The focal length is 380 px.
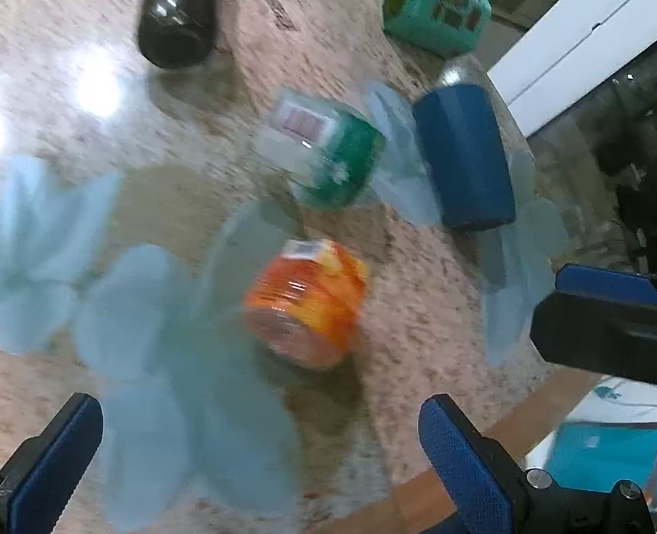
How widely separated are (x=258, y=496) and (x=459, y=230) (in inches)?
10.30

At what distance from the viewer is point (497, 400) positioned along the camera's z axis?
297 mm

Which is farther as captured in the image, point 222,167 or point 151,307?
point 222,167

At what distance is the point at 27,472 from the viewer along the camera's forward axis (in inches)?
2.09

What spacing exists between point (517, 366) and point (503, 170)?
0.174 metres

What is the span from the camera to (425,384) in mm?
275

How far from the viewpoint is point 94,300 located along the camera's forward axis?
0.680ft

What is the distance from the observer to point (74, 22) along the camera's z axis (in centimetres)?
24.7

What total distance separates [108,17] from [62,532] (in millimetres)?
439

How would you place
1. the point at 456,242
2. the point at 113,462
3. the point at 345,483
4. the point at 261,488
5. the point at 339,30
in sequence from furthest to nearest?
the point at 339,30, the point at 456,242, the point at 345,483, the point at 261,488, the point at 113,462

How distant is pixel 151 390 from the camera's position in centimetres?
20.7

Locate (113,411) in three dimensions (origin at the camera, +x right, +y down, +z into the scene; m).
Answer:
(-0.132, 0.090, 0.195)

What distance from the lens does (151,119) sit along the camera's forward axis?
0.250 metres

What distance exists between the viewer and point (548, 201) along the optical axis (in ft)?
1.290

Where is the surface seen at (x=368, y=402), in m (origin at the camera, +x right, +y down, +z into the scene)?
(0.031, 0.095, 0.255)

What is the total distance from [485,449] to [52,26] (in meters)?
0.442

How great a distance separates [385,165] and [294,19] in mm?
185

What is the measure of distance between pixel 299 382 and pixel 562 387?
29.2cm

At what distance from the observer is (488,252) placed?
0.330 m

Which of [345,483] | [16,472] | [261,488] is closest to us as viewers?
[16,472]

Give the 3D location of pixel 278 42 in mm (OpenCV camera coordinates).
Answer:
(-39, -214, 312)

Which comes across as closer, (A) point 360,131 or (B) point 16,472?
(B) point 16,472

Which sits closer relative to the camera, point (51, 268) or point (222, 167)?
point (51, 268)
